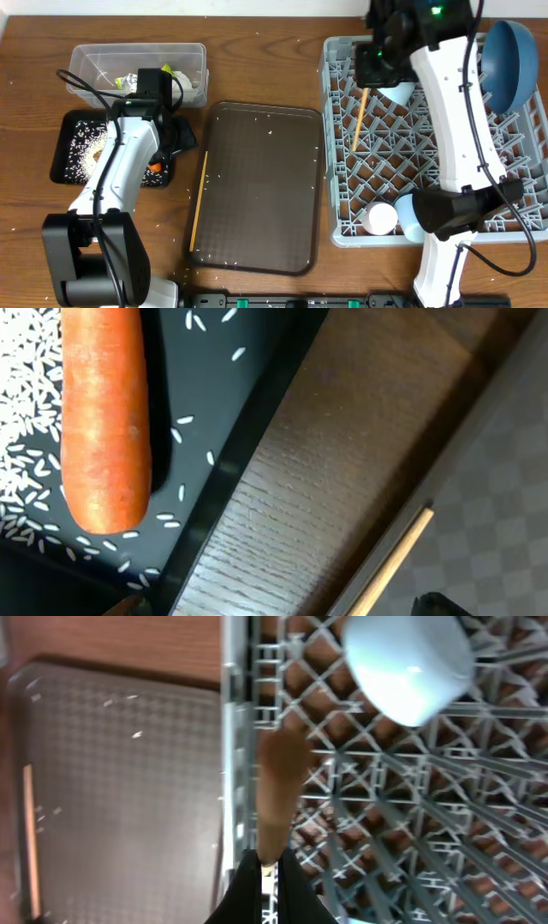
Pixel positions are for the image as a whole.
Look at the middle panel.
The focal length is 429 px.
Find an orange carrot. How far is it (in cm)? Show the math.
Position in the image: (104, 373)
Edges: (62, 381), (145, 381)
Apparent size = 145 - 62 = 83 px
True size ≈ 2.7 cm
Distance = focal length × true size / apparent size = 429 × 2.7 / 83 = 14.0 cm
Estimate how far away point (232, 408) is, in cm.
16.6
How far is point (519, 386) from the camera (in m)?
0.166
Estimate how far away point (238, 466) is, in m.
0.170
